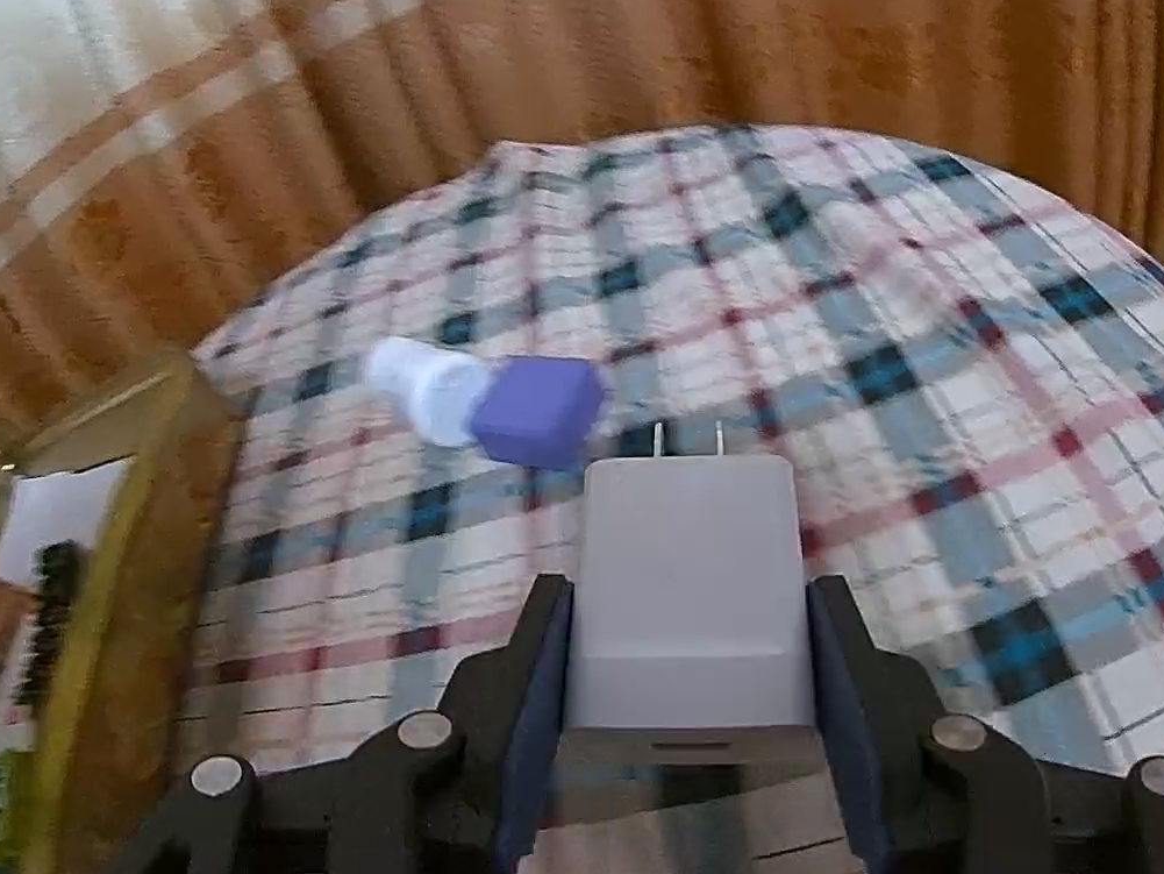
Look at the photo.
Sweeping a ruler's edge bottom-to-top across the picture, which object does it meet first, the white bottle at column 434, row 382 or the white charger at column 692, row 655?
the white charger
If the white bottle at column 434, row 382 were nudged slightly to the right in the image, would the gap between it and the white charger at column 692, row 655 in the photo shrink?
yes
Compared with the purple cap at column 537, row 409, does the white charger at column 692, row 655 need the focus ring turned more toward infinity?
no
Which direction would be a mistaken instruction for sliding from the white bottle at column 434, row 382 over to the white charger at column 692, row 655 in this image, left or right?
left
